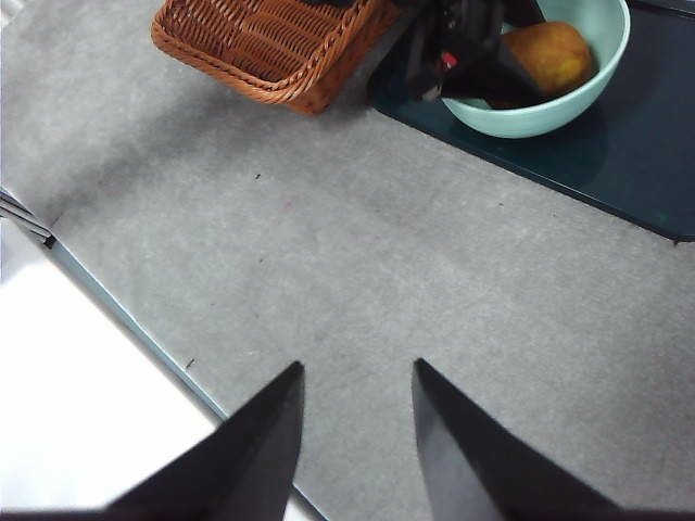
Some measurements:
(1) To drag the large round teal-green ceramic bowl at (602, 21) away from the centre of the photo, which way should it be pulled, left or right?
Solution: Right.
(2) Compared with the right side of the image, does the left side show less or more of the large round teal-green ceramic bowl at (602, 21)?
Solution: Less.
